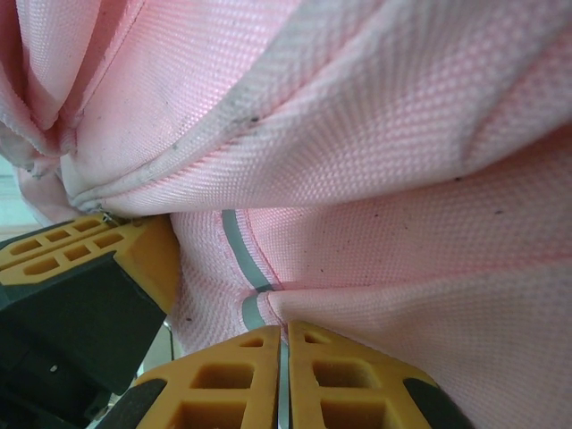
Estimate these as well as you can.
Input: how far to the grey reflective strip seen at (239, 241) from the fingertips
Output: Looks like 29 millimetres.
